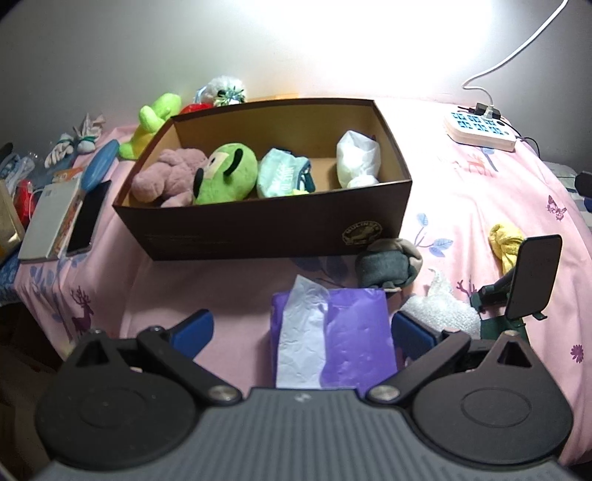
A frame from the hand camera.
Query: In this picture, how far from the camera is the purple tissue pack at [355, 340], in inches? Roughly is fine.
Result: Somewhere near 8 in.
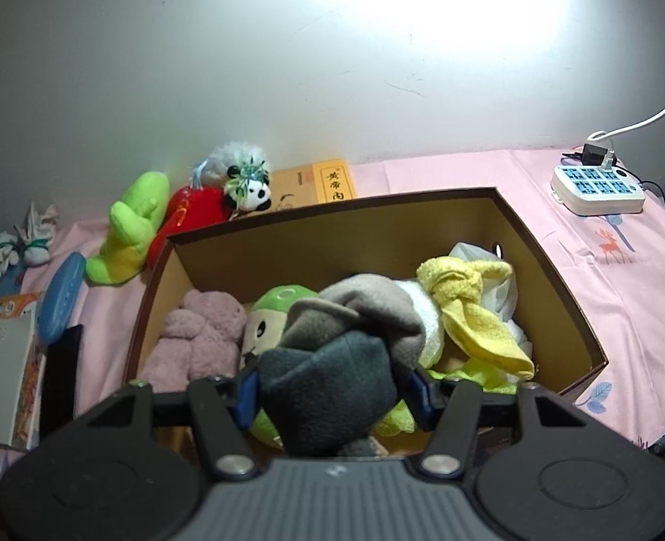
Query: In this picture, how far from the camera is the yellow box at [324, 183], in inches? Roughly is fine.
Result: Somewhere near 21 in.
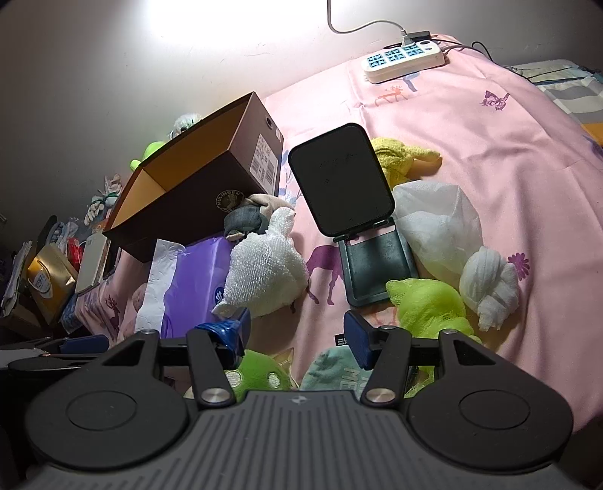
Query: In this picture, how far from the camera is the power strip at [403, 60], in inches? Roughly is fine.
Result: Somewhere near 17 in.
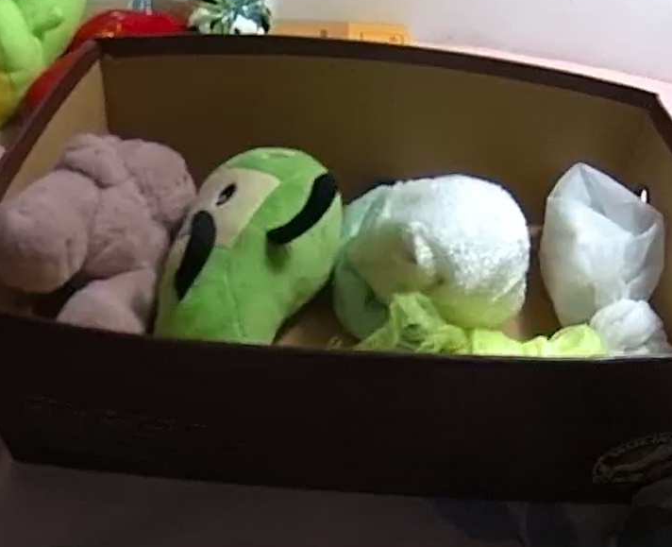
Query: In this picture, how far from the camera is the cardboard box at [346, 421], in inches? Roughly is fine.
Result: Somewhere near 10 in.
